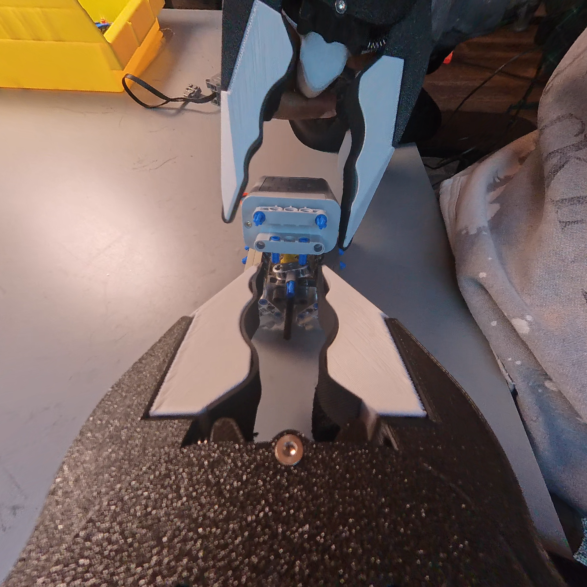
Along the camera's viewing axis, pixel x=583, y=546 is 176 mm out.
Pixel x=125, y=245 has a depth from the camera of 221 mm.
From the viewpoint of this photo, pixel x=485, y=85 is 1686 mm away.
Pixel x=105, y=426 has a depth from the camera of 60 mm.
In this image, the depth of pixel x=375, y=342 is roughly 84 mm.
